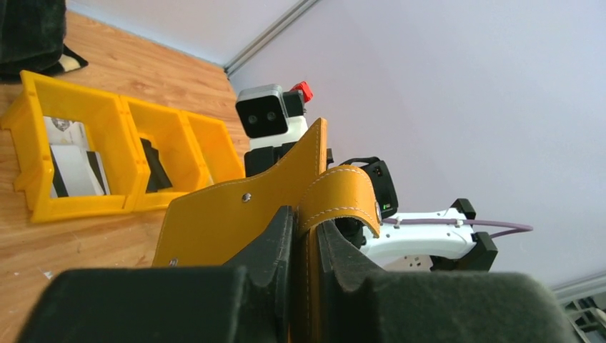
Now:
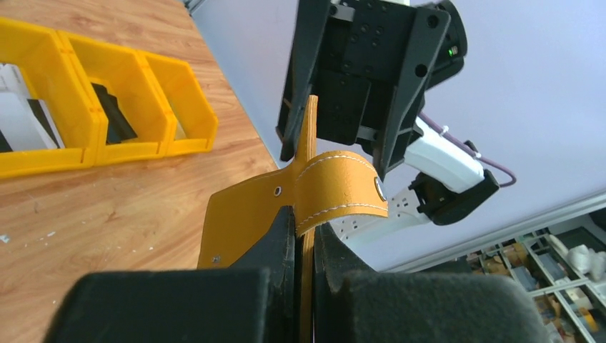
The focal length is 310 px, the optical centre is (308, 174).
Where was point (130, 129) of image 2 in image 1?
[167, 180]
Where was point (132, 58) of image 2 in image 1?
[176, 117]
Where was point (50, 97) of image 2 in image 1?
[105, 150]
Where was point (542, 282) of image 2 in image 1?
out of view
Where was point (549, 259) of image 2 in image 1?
[597, 338]
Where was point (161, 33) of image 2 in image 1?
[202, 95]
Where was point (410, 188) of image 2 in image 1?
hidden
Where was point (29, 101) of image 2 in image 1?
[88, 153]
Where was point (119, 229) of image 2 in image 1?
hidden
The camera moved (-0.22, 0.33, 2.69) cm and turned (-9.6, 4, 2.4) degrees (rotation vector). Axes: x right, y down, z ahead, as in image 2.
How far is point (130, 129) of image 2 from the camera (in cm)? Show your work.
In image 1: (167, 180)
Lens distortion: small
Without the rotation = (167, 180) rotated by (9.6, -4, -2.4) degrees = (138, 134)
Disparity in x = 138 − 130 = 8 px, too small to triangulate
Estimated depth ≈ 50.3 cm
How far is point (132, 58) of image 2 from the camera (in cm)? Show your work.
In image 1: (176, 117)
Lens distortion: small
Without the rotation = (176, 117) rotated by (9.6, -4, -2.4) degrees = (139, 65)
Disparity in x = 139 − 132 = 7 px, too small to triangulate
Estimated depth ≈ 50.0 cm
